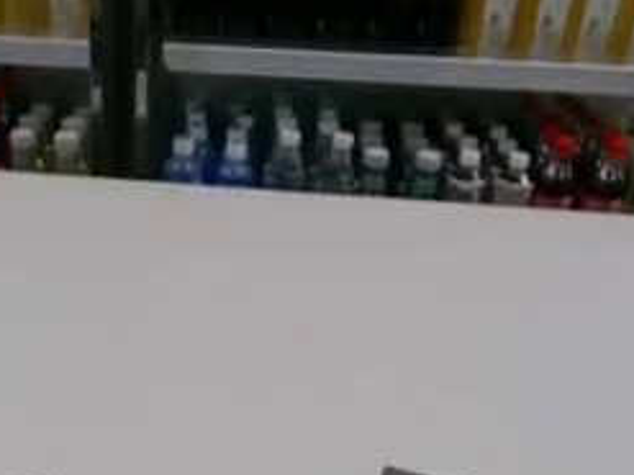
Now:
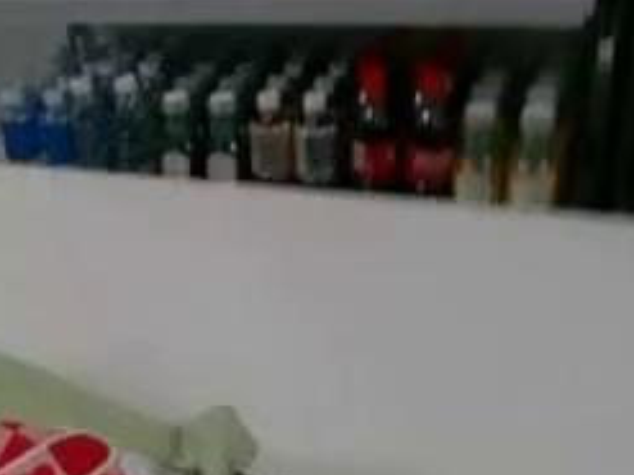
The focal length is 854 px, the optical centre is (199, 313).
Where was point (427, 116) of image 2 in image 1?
out of view
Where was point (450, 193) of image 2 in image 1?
hidden
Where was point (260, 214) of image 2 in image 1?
out of view
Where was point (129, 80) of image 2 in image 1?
out of view
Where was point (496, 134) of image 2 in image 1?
[36, 153]
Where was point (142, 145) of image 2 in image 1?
out of view
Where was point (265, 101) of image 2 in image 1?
out of view
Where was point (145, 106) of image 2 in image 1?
out of view
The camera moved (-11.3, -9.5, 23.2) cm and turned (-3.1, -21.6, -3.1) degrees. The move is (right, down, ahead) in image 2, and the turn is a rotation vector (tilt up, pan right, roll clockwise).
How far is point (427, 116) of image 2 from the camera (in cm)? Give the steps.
Same point in image 1: out of view, so can't triangulate
Depth ≈ 110.2 cm
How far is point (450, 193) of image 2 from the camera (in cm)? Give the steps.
Same point in image 1: hidden, so can't triangulate
Depth ≈ 114.3 cm
